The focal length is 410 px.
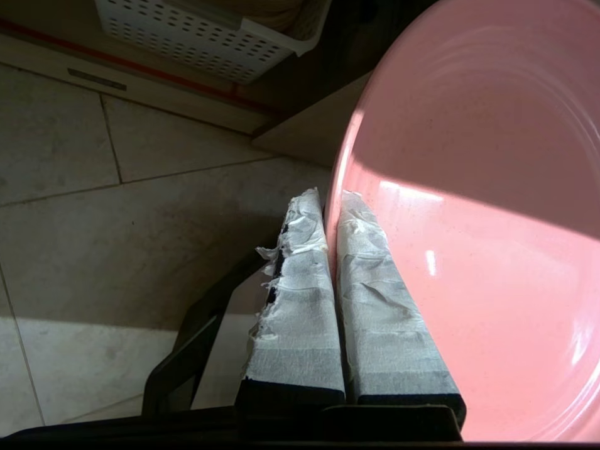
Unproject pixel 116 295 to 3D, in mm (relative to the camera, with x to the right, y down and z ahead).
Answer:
(-280, 108, 616)

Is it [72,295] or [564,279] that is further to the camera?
[72,295]

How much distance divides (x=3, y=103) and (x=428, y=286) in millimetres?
640

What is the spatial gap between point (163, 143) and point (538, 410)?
61.0cm

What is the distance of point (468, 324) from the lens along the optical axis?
0.162m

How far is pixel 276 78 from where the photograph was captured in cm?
61.3

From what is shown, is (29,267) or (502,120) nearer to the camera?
(502,120)

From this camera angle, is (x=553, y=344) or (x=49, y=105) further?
(x=49, y=105)

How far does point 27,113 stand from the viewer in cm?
57.0

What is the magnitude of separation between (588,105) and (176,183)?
581mm

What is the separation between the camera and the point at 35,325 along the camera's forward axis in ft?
1.865

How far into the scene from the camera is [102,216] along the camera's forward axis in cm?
61.2

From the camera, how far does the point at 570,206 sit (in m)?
0.180

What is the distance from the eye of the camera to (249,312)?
45.9 cm

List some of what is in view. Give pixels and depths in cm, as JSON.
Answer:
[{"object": "perforated white basket", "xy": [205, 29], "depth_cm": 45.1}, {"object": "dish", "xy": [519, 251], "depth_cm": 17.3}]

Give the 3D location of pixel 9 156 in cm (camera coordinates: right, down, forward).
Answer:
(-40.6, -9.5, 56.1)

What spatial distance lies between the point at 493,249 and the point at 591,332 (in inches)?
2.55

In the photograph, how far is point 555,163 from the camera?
177 mm
